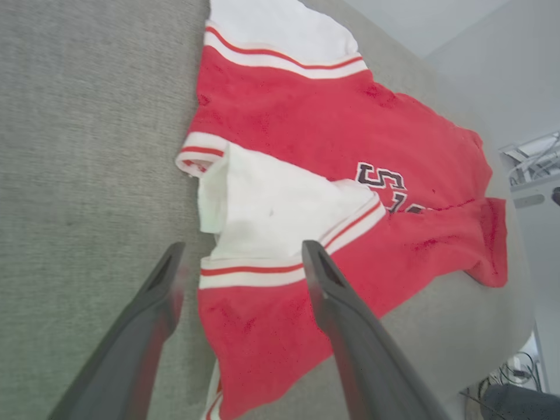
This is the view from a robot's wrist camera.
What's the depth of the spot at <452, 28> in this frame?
671 mm
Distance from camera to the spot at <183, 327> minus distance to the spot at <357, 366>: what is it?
83 mm
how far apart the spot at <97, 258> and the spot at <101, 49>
113 mm
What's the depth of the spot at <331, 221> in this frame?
177 mm
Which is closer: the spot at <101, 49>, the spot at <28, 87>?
the spot at <28, 87>
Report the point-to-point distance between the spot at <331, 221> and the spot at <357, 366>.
116 mm
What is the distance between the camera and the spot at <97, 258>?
126 mm
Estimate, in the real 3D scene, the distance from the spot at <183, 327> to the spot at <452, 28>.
844 mm
